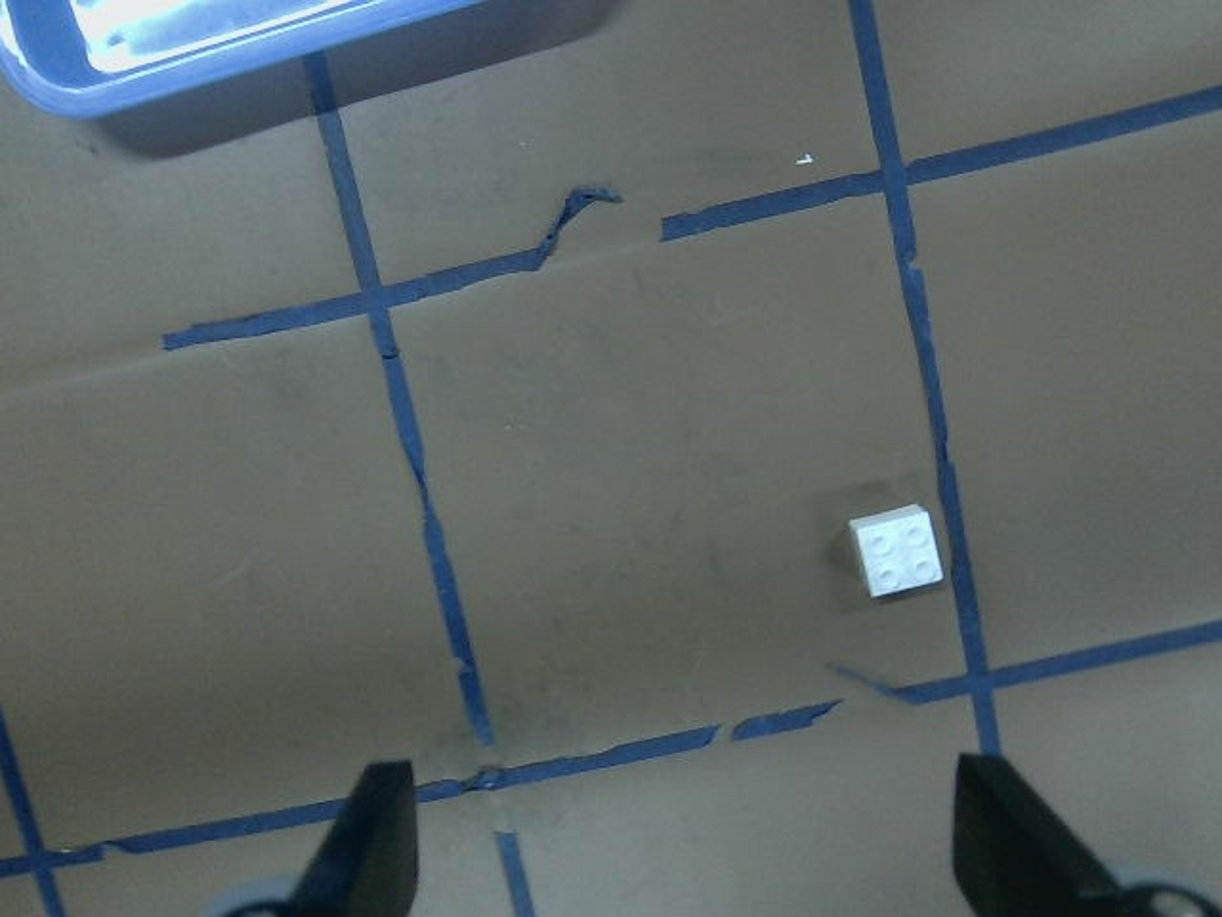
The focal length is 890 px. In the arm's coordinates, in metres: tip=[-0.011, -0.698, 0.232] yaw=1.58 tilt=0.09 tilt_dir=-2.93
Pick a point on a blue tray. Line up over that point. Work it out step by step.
Blue tray: at (86, 58)
Going straight down, the gripper lands at: (654, 577)
Offset right in the picture ≈ -0.242 m
Offset up in the picture ≈ 0.232 m
Picture right, in the arm's axes = (cos(yaw), sin(yaw)) = (cos(1.58), sin(1.58)) = (-0.009, 1.000)
Picture up, in the arm's axes = (-sin(yaw), cos(yaw)) = (-1.000, -0.009)
Move = offset right × picture right + offset up × picture up = -0.242 × (-0.009, 1.000) + 0.232 × (-1.000, -0.009) = (-0.230, -0.244) m
Goal = tip + move = (-0.011, -0.698) + (-0.230, -0.244) = (-0.241, -0.942) m
Length of the move = √((-0.230)² + (-0.244)²) = 0.335 m
Lined up already (within 0.02 m)? 0.335 ≥ 0.02, so no
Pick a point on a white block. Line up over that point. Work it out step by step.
White block: at (898, 545)
Going straight down, the gripper lands at: (654, 577)
Offset right in the picture ≈ 0.106 m
Offset up in the picture ≈ 0.012 m
Picture right, in the arm's axes = (cos(yaw), sin(yaw)) = (cos(1.58), sin(1.58)) = (-0.009, 1.000)
Picture up, in the arm's axes = (-sin(yaw), cos(yaw)) = (-1.000, -0.009)
Move = offset right × picture right + offset up × picture up = 0.106 × (-0.009, 1.000) + 0.012 × (-1.000, -0.009) = (-0.013, 0.106) m
Goal = tip + move = (-0.011, -0.698) + (-0.013, 0.106) = (-0.024, -0.592) m
Length of the move = √((-0.013)² + 0.106²) = 0.107 m
Lined up already (within 0.02 m)? 0.107 ≥ 0.02, so no
